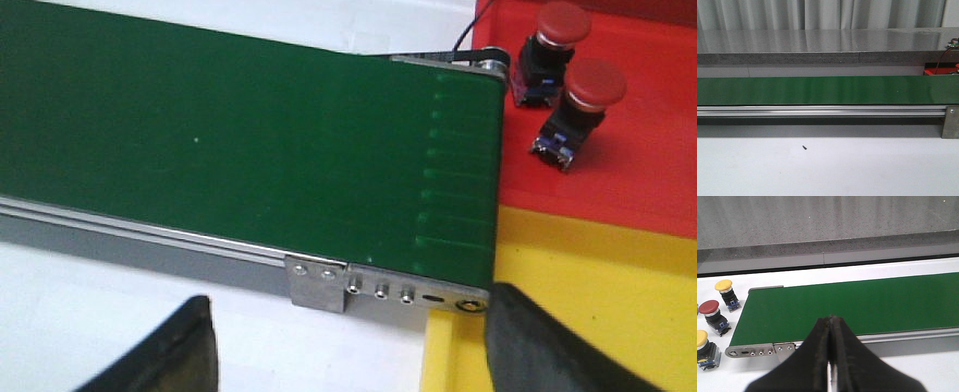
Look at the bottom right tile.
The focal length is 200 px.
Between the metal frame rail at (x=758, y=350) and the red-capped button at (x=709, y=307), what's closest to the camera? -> metal frame rail
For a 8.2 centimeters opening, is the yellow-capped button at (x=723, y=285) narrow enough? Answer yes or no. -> yes
